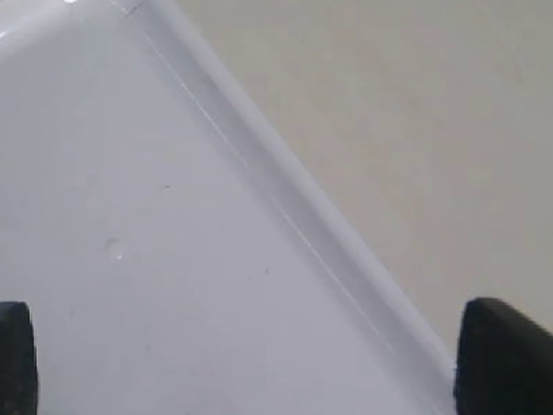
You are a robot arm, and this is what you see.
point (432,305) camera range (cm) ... 24.7
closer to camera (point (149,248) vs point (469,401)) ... point (469,401)
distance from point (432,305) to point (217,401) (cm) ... 8.2
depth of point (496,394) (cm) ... 10.8
